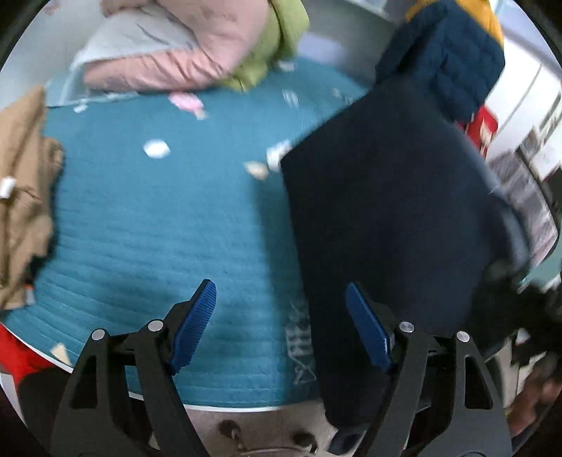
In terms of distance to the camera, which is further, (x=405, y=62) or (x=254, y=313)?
(x=405, y=62)

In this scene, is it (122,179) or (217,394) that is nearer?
(217,394)

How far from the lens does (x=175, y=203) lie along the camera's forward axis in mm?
256

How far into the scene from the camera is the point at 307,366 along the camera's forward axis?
19.1 centimetres

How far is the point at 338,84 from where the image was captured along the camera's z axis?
68.5 centimetres

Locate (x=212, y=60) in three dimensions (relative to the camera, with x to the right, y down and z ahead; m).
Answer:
(-0.142, -0.351, 0.340)

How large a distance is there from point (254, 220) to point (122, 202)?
0.186 meters

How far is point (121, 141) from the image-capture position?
283 millimetres

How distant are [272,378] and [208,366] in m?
0.065

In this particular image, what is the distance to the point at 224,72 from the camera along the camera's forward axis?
0.365m

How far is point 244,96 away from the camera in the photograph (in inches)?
17.61

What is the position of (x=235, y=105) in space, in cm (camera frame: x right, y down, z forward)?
(-9.7, -26.6, 41.4)

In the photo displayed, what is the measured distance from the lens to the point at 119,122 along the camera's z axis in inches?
12.12

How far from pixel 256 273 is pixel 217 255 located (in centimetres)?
4.9

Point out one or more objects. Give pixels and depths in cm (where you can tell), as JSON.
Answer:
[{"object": "teal quilted bed", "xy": [148, 225], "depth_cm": 22.9}, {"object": "tan garment", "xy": [25, 197]}]

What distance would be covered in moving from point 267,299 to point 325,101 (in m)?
0.567

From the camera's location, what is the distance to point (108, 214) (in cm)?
21.6

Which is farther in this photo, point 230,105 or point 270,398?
point 230,105
